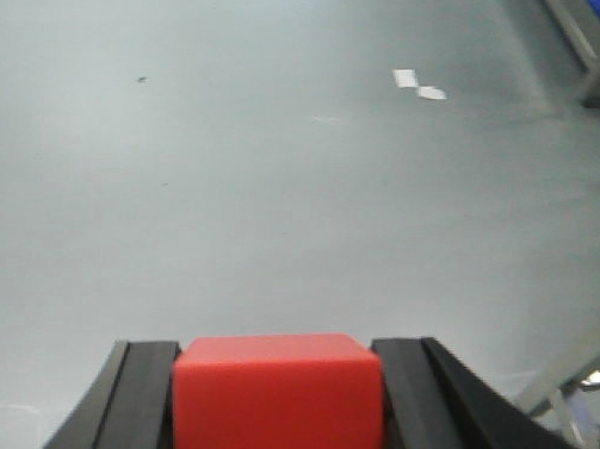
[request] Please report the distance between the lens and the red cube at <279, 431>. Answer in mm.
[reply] Around 105 millimeters.
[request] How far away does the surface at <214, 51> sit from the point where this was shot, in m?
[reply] The surface at <214, 51> sits about 1.599 meters away.
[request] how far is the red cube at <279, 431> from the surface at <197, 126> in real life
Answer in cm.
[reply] Around 139.3 centimeters, point to point.
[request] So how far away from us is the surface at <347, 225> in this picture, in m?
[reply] Maybe 1.330 meters.
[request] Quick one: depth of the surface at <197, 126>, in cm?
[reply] I'd estimate 144.7 centimeters.
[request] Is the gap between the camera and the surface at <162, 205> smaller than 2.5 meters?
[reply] Yes.
